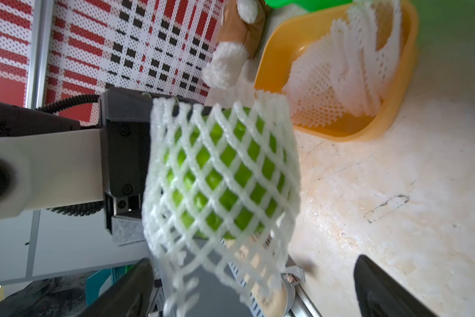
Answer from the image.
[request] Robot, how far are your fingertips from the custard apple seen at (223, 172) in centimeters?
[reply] 5.0 cm
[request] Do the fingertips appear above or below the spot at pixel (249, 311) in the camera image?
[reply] above
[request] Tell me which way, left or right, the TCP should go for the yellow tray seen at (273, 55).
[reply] right
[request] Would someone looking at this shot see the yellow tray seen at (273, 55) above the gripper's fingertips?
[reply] yes
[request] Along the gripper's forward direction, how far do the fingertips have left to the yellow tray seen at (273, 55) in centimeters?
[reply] 37.4 cm
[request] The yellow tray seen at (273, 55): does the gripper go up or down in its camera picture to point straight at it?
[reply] up
